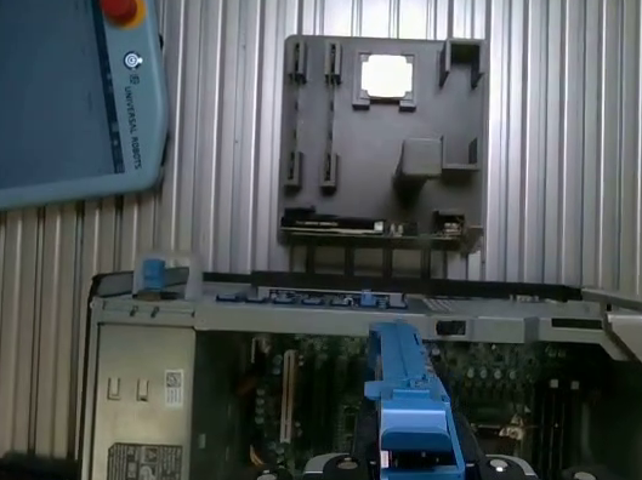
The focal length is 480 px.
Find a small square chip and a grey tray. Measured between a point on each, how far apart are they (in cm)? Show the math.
Small square chip: pixel (386, 74), depth ≈ 47.1 cm
Grey tray: pixel (385, 146), depth ≈ 48.1 cm
Gap across the image ≈ 6.9 cm
Depth gap = 48.1 − 47.1 = 1.0 cm
Straight-line distance = √(gap across the image² + depth gap²) = √(6.9² + 1.0²) = 7.0 cm
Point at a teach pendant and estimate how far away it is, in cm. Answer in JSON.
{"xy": [64, 67], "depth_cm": 46.1}
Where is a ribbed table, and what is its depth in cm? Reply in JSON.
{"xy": [617, 127], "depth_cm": 49.8}
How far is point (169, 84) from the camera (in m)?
0.49
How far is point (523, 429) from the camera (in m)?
0.47
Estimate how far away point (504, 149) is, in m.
0.50
